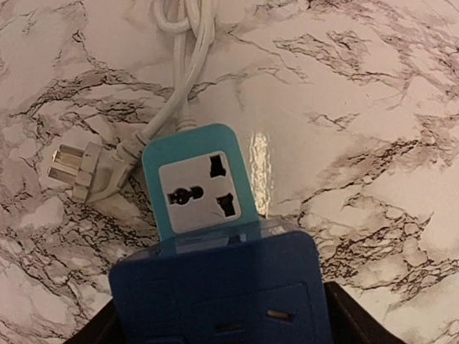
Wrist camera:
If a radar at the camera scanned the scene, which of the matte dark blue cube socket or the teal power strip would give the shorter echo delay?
The matte dark blue cube socket
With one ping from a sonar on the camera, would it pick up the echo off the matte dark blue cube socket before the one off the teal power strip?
Yes
